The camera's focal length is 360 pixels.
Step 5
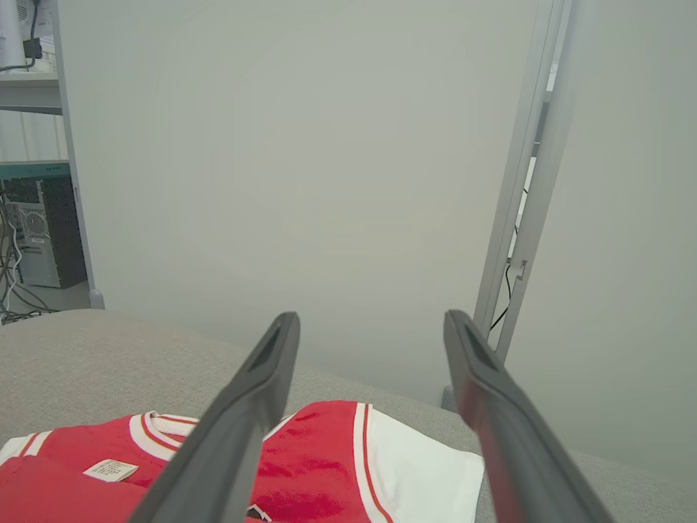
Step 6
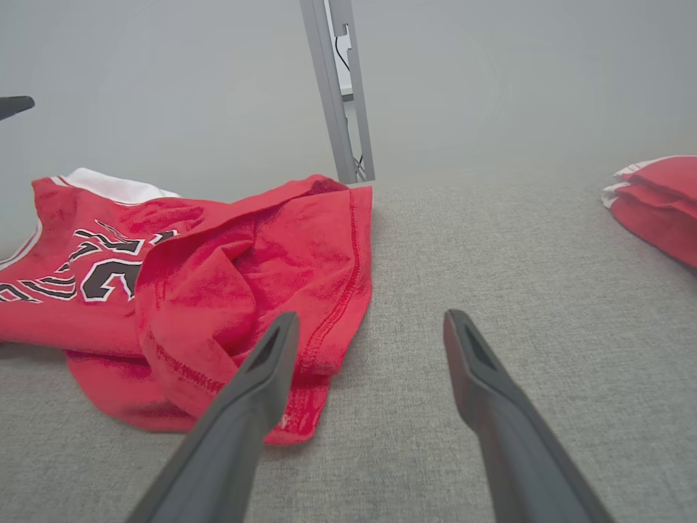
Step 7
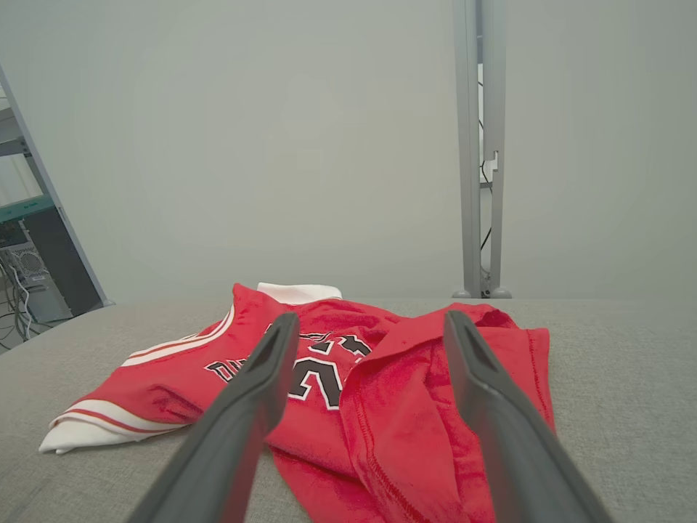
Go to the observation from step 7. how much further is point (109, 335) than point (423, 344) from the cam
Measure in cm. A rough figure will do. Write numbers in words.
twenty-one centimetres

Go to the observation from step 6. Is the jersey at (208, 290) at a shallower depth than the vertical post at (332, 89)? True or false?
true

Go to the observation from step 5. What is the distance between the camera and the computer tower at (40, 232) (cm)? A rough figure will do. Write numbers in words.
one hundred forty-nine centimetres

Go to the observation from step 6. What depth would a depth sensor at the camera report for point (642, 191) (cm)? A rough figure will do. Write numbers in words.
twenty-three centimetres

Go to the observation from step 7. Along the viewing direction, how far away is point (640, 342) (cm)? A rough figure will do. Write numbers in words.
twenty-nine centimetres

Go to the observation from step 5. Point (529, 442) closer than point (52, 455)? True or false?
true

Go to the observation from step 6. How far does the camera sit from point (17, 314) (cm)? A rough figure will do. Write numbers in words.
twenty-one centimetres

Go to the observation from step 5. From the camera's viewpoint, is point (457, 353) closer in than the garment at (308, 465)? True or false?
true

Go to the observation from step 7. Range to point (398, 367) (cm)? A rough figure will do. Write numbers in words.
twenty-six centimetres

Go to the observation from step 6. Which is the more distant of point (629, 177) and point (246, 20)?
point (246, 20)

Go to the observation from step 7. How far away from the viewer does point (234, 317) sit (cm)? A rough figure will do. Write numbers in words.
forty-two centimetres

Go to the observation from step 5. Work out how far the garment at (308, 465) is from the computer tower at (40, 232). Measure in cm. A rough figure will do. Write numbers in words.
one hundred seventy-three centimetres

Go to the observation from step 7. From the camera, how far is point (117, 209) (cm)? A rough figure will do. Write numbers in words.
eighty-eight centimetres

